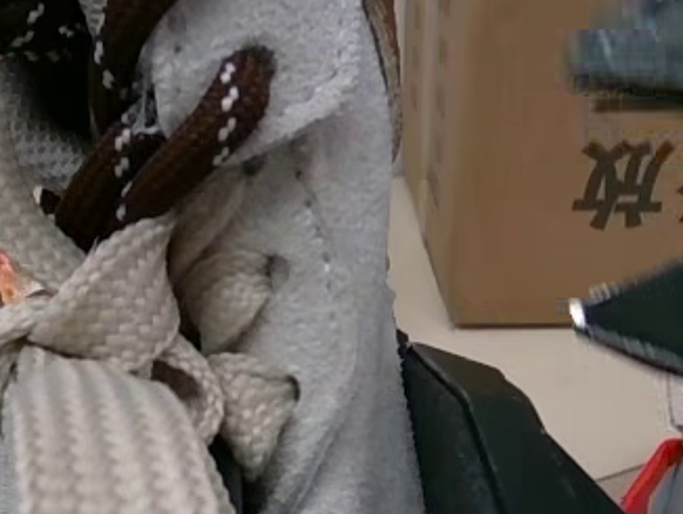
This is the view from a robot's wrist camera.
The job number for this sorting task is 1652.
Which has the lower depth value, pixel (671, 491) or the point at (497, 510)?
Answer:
the point at (497, 510)
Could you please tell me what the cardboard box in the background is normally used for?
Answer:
It is normally used for storing or shipping goods.
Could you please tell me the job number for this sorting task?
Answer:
The job number is 1652.
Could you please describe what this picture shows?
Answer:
The picture shows a close-up of light grey, suede-like footwear with a wide cream lace and a dark brown lace flecked with white, with a brown cardboard box and some dark objects behind it.
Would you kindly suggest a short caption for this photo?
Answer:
Close-up of cream and brown laces on light grey footwear.
